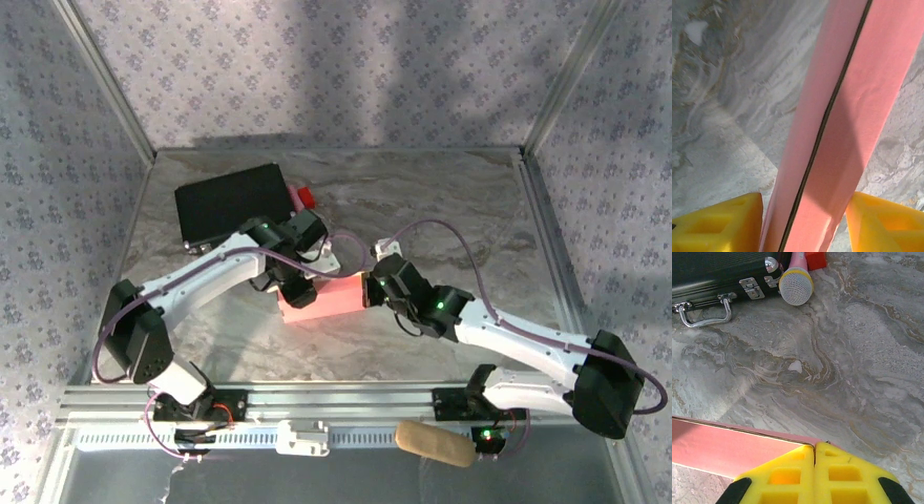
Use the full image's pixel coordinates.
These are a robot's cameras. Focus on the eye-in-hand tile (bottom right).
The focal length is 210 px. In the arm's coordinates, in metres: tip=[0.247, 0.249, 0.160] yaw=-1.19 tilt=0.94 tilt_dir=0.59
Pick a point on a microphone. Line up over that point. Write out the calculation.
Microphone: at (796, 284)
Going straight down, the gripper lands at: (852, 470)
Offset right in the image ≈ -0.049 m
Offset up in the image ≈ 0.243 m
Image right, in the arm's axes = (cos(yaw), sin(yaw)) = (cos(-1.19), sin(-1.19)) = (0.372, -0.928)
Image up, in the arm's axes = (-sin(yaw), cos(yaw)) = (0.928, 0.372)
Move = offset right * image right + offset up * image up = -0.049 * (0.372, -0.928) + 0.243 * (0.928, 0.372) = (0.207, 0.136) m
Target = tip + move = (0.247, 0.249) + (0.207, 0.136) = (0.454, 0.385) m
Length of the move = sqrt(0.207^2 + 0.136^2) = 0.248 m
Lined up already (within 0.02 m)? 0.248 >= 0.02, so no
